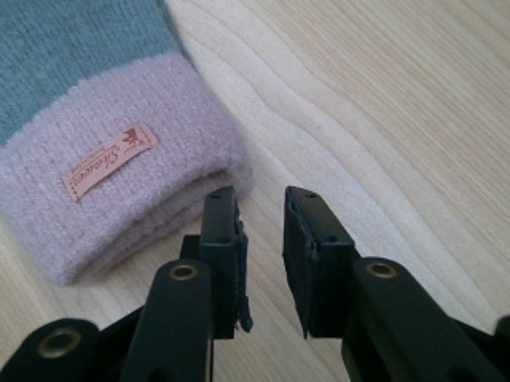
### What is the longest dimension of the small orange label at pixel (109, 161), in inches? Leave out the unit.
1.5

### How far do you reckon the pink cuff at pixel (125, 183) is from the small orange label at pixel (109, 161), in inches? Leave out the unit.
0.4

